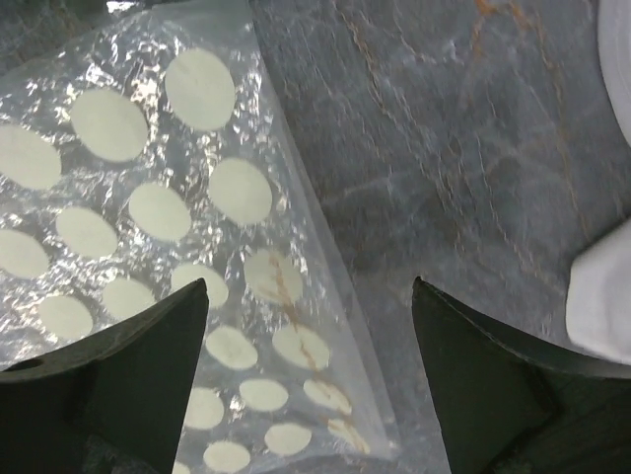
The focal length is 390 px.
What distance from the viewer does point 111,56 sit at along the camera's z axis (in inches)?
5.64

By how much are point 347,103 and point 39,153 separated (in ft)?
0.436

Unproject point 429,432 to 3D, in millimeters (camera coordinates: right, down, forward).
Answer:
(78, 131, 259)

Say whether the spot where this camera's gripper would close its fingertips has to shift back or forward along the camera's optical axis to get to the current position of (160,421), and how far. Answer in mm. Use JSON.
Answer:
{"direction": "back", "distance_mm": 45}

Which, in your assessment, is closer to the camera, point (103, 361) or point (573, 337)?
point (103, 361)

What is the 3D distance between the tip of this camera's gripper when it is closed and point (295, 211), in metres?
0.043

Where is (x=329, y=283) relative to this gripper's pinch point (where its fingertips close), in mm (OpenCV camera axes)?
(10, 2, 47)

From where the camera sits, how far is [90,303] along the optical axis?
212 millimetres

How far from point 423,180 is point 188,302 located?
0.393ft

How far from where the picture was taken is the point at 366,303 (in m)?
0.214

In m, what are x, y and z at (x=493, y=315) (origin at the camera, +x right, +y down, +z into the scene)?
(0.102, 0.044, 0.218)

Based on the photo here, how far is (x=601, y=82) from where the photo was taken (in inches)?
6.48

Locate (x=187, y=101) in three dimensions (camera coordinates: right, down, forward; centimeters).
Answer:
(-4.8, -5.2, 14.7)

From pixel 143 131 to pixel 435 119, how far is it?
12.5 centimetres

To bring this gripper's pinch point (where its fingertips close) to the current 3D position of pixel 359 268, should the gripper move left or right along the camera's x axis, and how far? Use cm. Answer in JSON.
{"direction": "right", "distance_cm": 2.6}

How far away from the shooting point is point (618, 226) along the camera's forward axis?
0.631 ft

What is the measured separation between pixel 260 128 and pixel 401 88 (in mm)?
64

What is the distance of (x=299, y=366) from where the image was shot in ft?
0.677

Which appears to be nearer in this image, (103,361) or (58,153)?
(103,361)

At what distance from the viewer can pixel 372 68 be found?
16.3cm

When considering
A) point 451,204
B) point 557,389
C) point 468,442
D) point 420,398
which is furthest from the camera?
point 420,398

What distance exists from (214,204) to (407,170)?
90 millimetres

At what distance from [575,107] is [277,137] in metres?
0.133

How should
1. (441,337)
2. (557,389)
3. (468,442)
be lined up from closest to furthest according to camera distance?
(557,389) < (468,442) < (441,337)

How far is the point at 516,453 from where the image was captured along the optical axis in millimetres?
76

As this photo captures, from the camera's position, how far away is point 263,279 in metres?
0.181
